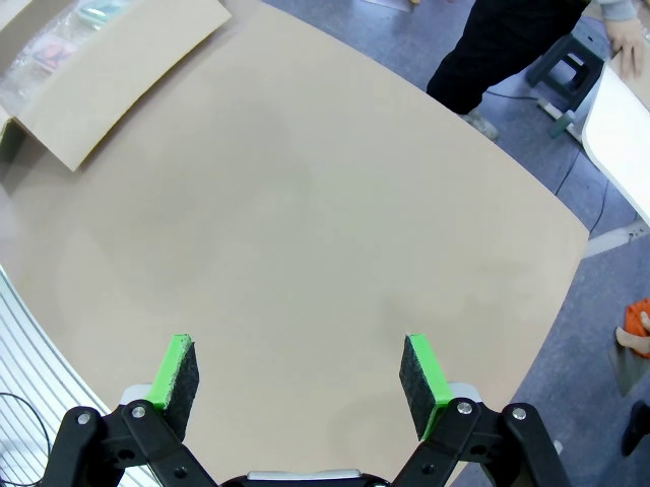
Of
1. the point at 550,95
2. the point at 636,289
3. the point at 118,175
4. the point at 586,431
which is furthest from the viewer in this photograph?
the point at 550,95

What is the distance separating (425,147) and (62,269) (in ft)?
1.677

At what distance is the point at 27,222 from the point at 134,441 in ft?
1.695

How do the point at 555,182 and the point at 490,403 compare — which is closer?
the point at 490,403

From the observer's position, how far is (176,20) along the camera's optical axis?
1.458ft

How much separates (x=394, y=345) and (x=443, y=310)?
7.2 centimetres

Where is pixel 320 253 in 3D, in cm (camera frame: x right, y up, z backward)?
(-0.6, -0.3, -42.2)

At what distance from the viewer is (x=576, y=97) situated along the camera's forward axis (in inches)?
55.47

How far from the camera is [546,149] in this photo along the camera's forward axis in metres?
1.479

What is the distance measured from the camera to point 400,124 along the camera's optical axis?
18.49 inches

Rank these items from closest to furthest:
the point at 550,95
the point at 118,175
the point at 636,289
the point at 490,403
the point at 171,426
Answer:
1. the point at 171,426
2. the point at 490,403
3. the point at 118,175
4. the point at 636,289
5. the point at 550,95

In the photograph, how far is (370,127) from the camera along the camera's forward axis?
46.4 cm

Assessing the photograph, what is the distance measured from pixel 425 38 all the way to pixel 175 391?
198.5 centimetres

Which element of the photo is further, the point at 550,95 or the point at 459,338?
the point at 550,95

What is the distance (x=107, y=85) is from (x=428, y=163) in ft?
1.496

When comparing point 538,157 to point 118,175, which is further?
point 538,157

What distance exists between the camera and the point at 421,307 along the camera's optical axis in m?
0.413

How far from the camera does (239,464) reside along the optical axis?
0.361 metres

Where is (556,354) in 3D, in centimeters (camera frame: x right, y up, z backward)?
(93.7, -42.3, -124.7)

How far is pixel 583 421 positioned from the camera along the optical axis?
1.182 metres

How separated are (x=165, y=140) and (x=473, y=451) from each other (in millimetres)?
482

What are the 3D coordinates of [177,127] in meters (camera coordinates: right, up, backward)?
(-0.200, 0.166, -0.448)

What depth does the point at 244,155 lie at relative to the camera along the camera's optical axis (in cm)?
44.5
